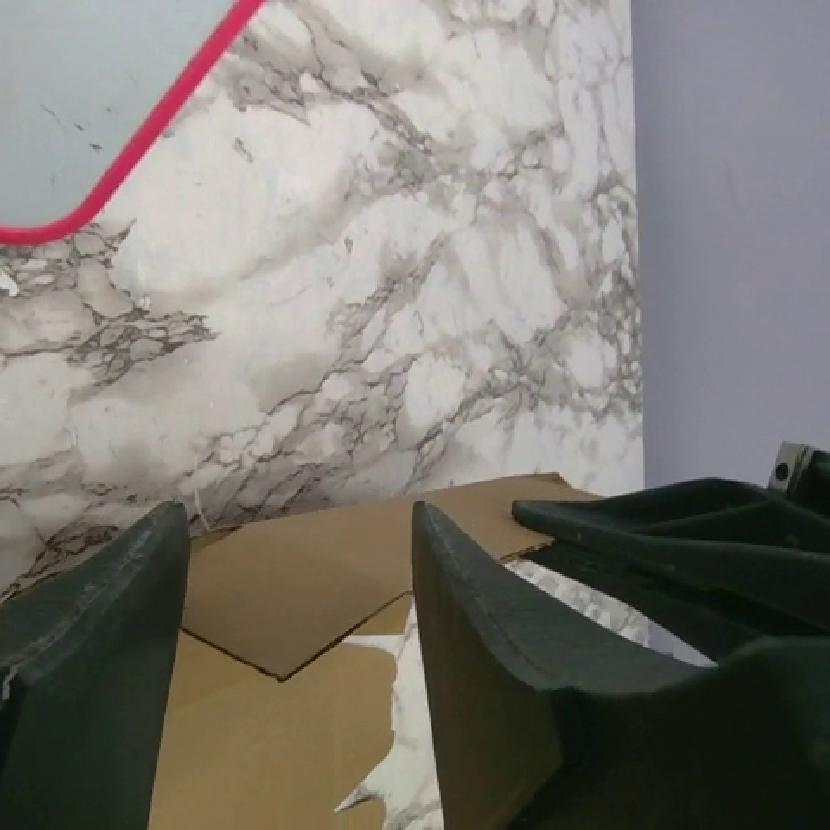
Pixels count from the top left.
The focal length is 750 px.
How much reach is still needed along the approach axis to get level with the box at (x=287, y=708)? -> approx. 4.3 cm
Determine the left-right offset of the box from the fingertips. -> 1.4 cm to the left
